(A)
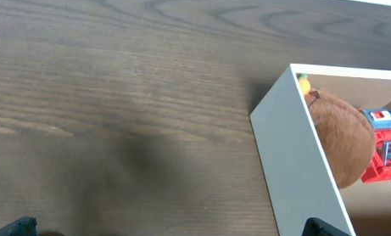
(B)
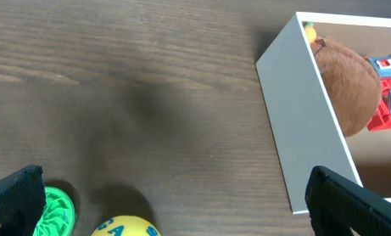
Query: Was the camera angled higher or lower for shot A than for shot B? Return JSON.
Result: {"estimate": "higher"}
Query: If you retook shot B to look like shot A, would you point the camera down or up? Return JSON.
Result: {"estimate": "up"}
